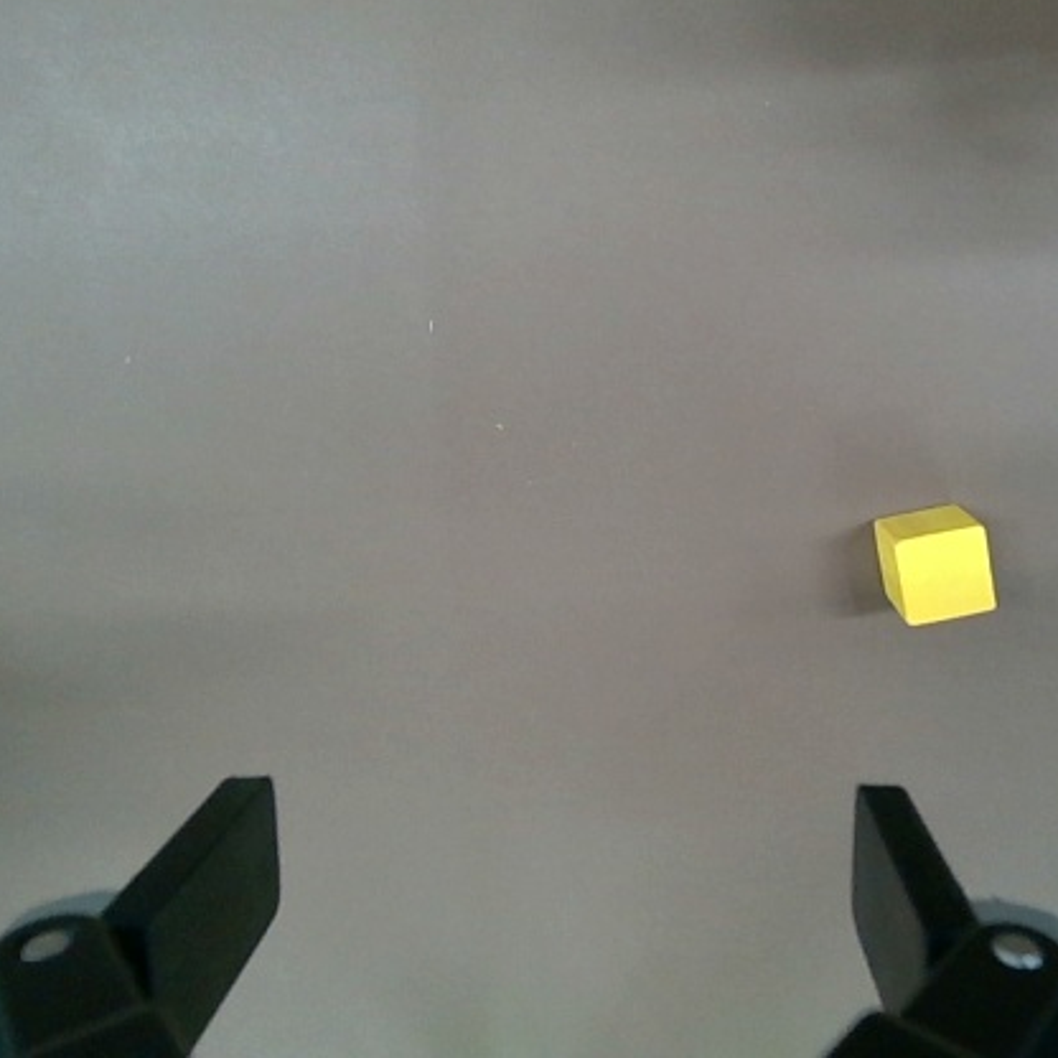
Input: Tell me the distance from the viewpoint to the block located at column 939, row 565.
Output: 53.0 centimeters
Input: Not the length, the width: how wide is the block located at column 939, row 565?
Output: 6.0 centimeters
